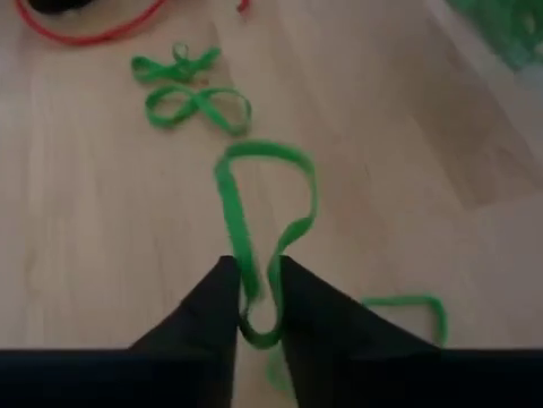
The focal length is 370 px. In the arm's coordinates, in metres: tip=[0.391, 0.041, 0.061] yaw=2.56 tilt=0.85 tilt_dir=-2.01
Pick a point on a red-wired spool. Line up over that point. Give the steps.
Red-wired spool: at (122, 30)
Spot straight below the gripper: (272, 313)
Gap right in the image ≈ -0.089 m
Gap up in the image ≈ 0.190 m
Image right, in the arm's axes = (cos(yaw), sin(yaw)) = (cos(2.56), sin(2.56)) = (-0.836, 0.549)
Image up, in the arm's axes = (-sin(yaw), cos(yaw)) = (-0.549, -0.836)
Move = gap right * image right + gap up * image up = -0.089 * (-0.836, 0.549) + 0.190 * (-0.549, -0.836) = (-0.030, -0.208) m
Target = tip + move = (0.391, 0.041) + (-0.030, -0.208) = (0.361, -0.167) m
Distance to move = sqrt((-0.030)^2 + (-0.208)^2) = 0.210 m
Already lined up (within 0.02 m)? 0.210 >= 0.02, so no
